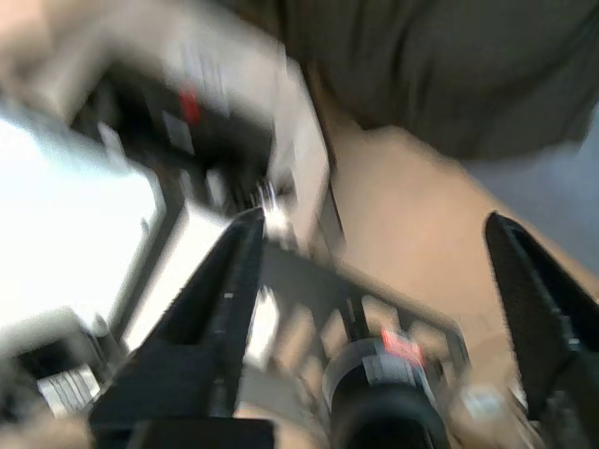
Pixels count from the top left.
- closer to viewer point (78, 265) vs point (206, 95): point (78, 265)
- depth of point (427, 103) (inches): 11.4
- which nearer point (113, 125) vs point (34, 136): point (34, 136)
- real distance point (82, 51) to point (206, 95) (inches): 7.7
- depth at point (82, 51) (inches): 25.1
